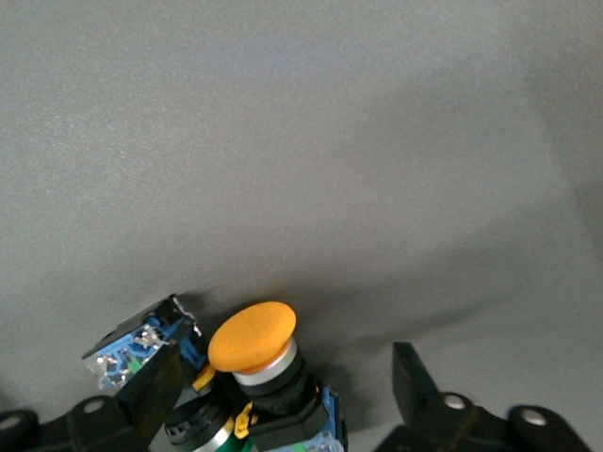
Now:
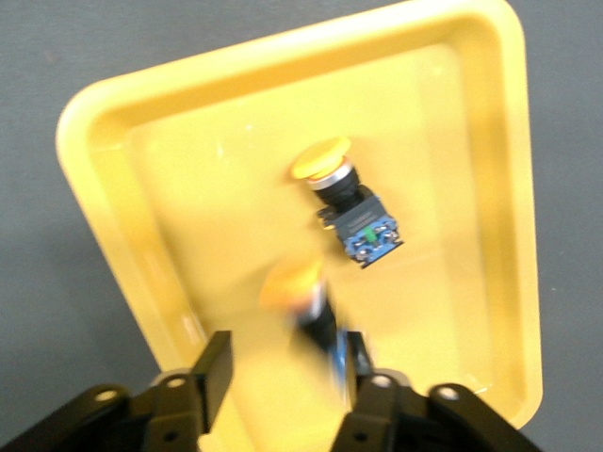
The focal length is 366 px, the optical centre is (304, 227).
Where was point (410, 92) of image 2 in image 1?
out of view
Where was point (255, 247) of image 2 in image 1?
out of view
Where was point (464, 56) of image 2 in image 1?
out of view
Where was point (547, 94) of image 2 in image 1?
out of view
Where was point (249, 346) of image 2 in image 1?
out of view
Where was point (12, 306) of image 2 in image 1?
[459, 165]
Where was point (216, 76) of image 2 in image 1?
out of view
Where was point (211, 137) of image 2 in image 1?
out of view
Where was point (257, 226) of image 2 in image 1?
out of view
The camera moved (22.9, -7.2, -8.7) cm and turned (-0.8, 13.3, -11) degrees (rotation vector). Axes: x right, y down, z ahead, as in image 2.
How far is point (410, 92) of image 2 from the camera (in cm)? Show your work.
In image 1: out of view, so can't triangulate
Depth by eye ≈ 23.6 cm
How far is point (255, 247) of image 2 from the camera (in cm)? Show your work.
In image 1: out of view, so can't triangulate
Depth by eye ≈ 25.3 cm
